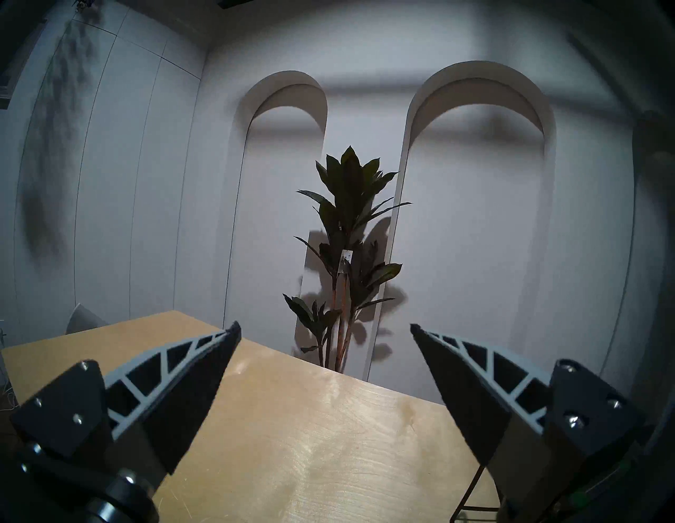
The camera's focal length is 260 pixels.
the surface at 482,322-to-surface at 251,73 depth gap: 0.31 metres
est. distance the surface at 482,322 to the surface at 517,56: 1.53 metres
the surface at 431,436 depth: 0.46 metres
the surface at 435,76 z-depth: 1.31 metres
